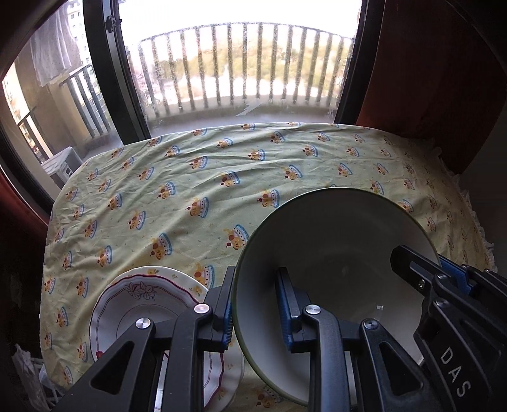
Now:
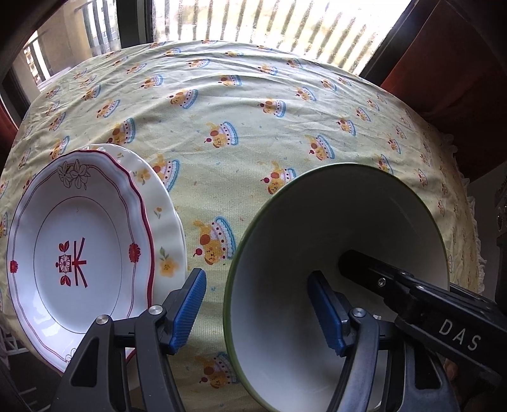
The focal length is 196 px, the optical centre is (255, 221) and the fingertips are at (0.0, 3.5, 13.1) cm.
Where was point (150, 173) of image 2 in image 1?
[201, 288]
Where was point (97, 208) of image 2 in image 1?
[167, 311]
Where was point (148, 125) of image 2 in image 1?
[180, 238]
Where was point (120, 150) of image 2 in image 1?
[173, 271]
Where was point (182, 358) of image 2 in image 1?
[243, 392]
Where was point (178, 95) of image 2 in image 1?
[194, 206]
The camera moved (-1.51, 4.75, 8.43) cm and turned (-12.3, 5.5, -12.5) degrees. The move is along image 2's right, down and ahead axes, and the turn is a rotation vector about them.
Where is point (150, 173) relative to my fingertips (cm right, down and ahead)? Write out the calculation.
In image 1: (201, 288)
Lens distortion: too large to triangulate
Estimated depth ≈ 12.0 cm
Right of the camera ≈ -7.4 cm
Down from the camera ≈ -3.4 cm
Offset = (right, down, depth) - fingertips = (-7.4, -3.4, 12.0) - (0.0, 3.5, 13.1) = (-7.4, -6.9, -1.1) cm
If I closed now, would that point be between the fingertips? no
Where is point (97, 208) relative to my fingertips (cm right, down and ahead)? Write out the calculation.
In image 1: (167, 311)
Lens distortion: too large to triangulate
Estimated depth ≈ 11.5 cm
Right of the camera ≈ -12.3 cm
Down from the camera ≈ -1.0 cm
Offset = (right, down, depth) - fingertips = (-12.3, -1.0, 11.5) - (0.0, 3.5, 13.1) = (-12.3, -4.5, -1.6) cm
If I closed now, would that point be between the fingertips? no
